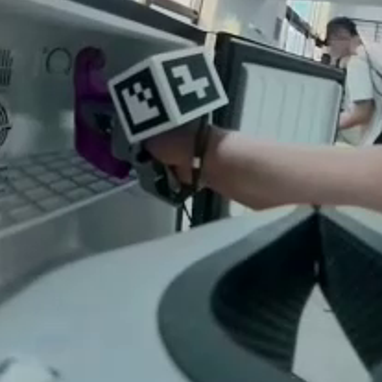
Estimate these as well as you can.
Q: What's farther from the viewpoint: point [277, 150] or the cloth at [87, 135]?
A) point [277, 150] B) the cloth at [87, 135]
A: B
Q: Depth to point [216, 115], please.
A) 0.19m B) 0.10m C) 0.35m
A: C
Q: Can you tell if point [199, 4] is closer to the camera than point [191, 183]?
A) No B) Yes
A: A
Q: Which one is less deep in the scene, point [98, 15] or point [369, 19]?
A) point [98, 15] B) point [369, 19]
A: A
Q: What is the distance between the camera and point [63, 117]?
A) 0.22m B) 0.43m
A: B
